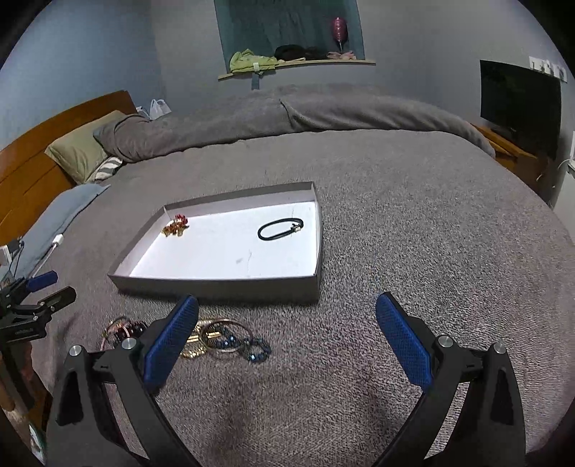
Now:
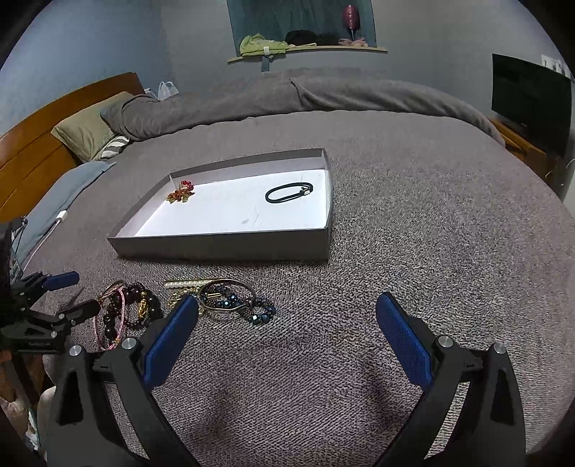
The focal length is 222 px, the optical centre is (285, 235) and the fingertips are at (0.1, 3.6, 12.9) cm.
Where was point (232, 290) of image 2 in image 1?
[231, 331]
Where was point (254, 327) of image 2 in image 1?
[253, 365]
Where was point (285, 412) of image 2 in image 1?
[284, 436]
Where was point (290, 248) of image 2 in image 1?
[283, 291]
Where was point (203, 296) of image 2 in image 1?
[204, 337]
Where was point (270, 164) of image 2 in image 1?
[261, 197]
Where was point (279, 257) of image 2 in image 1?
[272, 298]
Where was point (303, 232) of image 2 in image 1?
[293, 279]
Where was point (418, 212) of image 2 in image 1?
[405, 245]
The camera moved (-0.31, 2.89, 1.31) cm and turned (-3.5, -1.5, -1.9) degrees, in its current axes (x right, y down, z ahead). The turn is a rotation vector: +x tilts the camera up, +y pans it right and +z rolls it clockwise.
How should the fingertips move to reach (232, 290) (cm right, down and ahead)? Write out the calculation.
Match in image 1: (231, 331)
Lens distortion: too large to triangulate
Estimated depth ≈ 18.9 cm
Right of the camera ≈ -4.6 cm
Down from the camera ≈ 4.9 cm
From the fingertips = (right, down, depth) - fingertips = (-4.6, 4.9, 18.9) - (0.1, 3.6, 12.9) = (-4.7, 1.3, 6.0) cm
Is that point where the fingertips would close? no
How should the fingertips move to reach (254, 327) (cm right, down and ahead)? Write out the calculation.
Match in image 1: (253, 365)
Lens distortion: too large to triangulate
Estimated depth ≈ 15.7 cm
Right of the camera ≈ -2.3 cm
Down from the camera ≈ 7.0 cm
From the fingertips = (right, down, depth) - fingertips = (-2.3, 7.0, 15.7) - (0.1, 3.6, 12.9) = (-2.4, 3.4, 2.8) cm
Is that point where the fingertips would close? no
